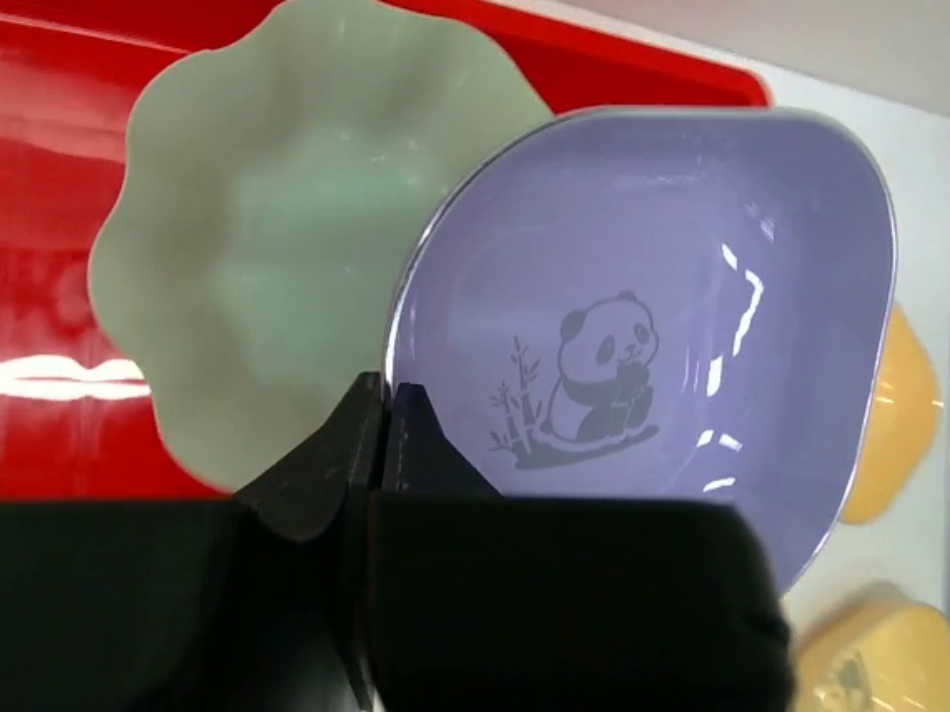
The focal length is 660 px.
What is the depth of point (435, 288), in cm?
15.5
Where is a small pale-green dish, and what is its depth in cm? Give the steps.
Location: (296, 153)
Edges: (152, 387), (410, 12)
Size in pixels = sqrt((410 - 152)**2 + (387 - 12)**2) = 455 px
Actual size ~ 18.8 cm
Distance from the camera = focal length * actual size / size in pixels = 660 * 18.8 / 455 = 27.3 cm
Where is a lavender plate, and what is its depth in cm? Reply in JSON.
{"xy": [641, 308], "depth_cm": 17.8}
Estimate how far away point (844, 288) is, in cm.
17.5
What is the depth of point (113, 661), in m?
0.029
